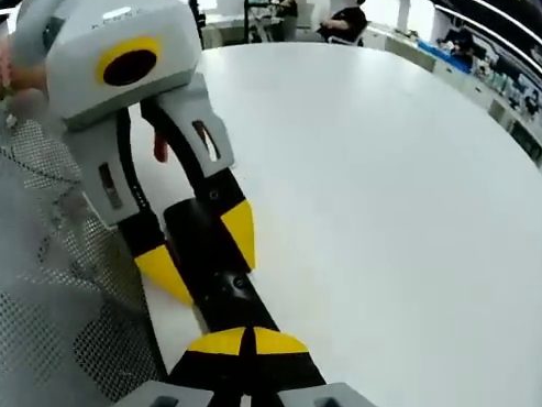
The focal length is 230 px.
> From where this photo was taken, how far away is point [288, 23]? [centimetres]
190cm
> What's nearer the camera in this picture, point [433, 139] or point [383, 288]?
Point [383, 288]
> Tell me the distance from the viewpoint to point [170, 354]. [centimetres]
12cm
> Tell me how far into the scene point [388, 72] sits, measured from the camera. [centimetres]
55cm
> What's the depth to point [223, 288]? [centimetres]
13cm
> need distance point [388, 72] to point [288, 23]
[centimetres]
202cm
